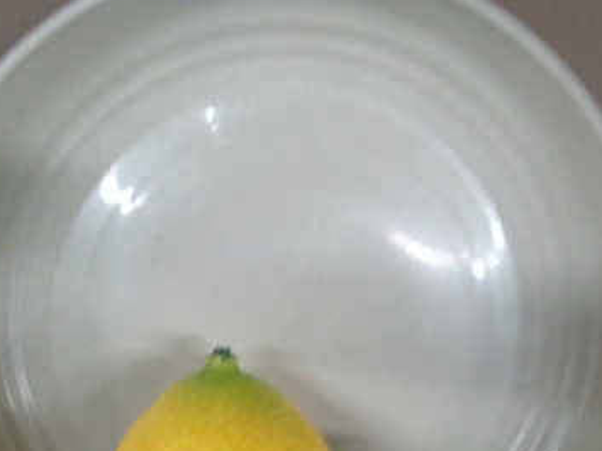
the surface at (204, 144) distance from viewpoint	0.188 meters
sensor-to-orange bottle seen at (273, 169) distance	Orange bottle not found
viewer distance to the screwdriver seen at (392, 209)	Not in frame
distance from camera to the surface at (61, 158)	0.183 meters
